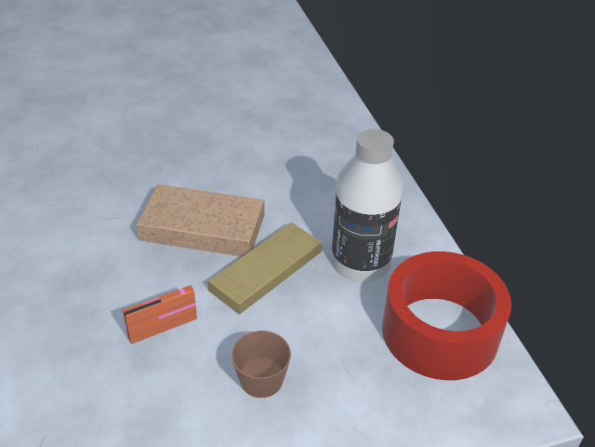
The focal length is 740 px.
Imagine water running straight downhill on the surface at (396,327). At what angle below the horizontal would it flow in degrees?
90
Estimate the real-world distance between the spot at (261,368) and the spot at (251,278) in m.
0.090
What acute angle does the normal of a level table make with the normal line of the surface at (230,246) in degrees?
90
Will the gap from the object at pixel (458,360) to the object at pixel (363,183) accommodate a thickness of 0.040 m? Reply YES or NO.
NO
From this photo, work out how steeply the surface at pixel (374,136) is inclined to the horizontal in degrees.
0
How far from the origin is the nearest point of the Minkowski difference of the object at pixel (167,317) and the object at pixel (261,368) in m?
0.061
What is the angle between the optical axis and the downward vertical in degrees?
47
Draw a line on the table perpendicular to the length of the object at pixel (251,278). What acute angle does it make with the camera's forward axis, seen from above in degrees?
47
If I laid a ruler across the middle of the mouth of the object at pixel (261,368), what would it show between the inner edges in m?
0.044
